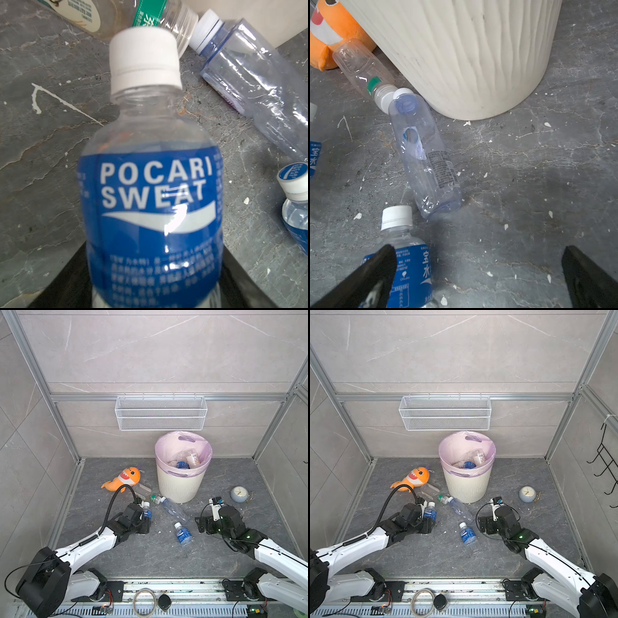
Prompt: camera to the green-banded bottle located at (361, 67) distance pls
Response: 28.0cm

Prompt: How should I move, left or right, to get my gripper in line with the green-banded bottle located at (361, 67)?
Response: left

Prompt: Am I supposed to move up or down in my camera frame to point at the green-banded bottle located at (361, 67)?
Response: up

